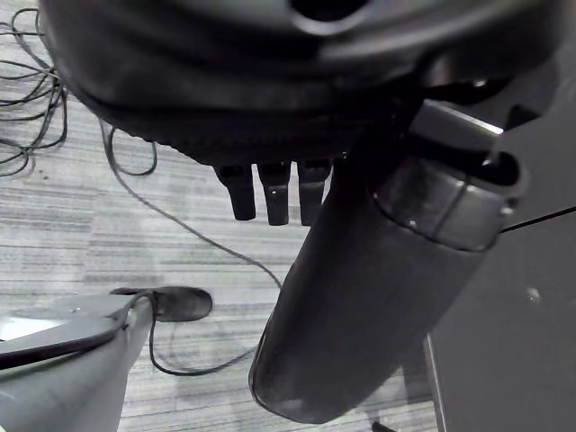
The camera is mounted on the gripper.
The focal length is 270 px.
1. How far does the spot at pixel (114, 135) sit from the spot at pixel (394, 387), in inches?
37.3 inches.
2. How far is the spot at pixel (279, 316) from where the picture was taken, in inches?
3.5 inches.
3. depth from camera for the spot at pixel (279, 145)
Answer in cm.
7.3 centimetres.
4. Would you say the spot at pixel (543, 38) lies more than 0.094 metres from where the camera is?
No.
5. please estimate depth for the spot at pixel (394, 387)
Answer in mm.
733 millimetres.
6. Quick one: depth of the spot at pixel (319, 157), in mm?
79 millimetres.
